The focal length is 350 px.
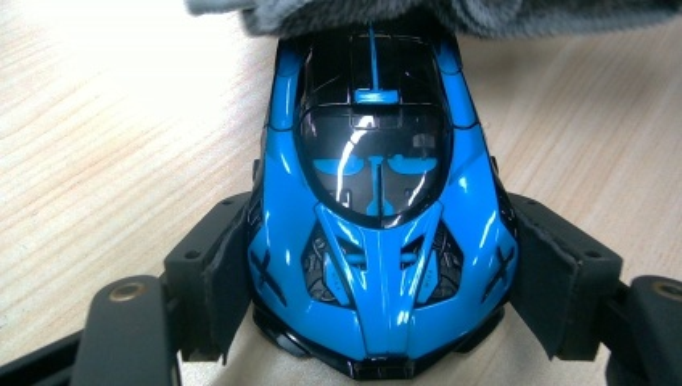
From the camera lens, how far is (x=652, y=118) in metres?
0.136

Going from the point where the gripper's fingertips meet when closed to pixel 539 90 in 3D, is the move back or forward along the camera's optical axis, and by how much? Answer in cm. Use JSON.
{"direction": "forward", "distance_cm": 3.0}

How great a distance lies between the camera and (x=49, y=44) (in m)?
0.156

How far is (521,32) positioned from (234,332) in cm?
11.7

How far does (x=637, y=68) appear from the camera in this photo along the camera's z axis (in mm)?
151

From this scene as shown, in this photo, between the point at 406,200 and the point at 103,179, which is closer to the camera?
the point at 406,200

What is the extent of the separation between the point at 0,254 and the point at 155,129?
6.1cm

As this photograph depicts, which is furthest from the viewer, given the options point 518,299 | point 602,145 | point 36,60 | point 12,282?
point 36,60

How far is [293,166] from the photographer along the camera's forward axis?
0.281 feet

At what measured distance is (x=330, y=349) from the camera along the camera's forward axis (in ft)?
0.237

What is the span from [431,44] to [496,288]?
69mm

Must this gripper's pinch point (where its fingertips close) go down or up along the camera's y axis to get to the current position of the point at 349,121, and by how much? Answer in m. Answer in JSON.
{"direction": "up", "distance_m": 0.025}

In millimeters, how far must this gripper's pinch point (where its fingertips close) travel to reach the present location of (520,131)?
69

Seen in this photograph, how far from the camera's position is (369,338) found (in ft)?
0.233

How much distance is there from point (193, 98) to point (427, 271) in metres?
0.115

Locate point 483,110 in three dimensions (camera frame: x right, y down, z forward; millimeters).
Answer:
(56, -33, 138)

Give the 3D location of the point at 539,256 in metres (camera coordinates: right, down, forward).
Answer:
(0.041, 0.013, 0.072)

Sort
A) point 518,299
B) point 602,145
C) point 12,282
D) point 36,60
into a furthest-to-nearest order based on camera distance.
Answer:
1. point 36,60
2. point 602,145
3. point 12,282
4. point 518,299

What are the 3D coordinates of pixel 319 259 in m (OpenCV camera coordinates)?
(-0.005, 0.015, 0.077)

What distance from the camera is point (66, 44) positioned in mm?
156

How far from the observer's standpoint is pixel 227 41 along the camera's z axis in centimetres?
15.8

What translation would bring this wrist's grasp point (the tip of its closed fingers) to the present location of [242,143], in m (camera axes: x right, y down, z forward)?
(-0.046, -0.026, 0.016)

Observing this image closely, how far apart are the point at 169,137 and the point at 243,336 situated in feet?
0.260

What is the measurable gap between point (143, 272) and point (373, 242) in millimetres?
74

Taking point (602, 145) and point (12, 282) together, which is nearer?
point (12, 282)

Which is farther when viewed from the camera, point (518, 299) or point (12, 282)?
point (12, 282)

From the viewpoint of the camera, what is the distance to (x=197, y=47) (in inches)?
6.14
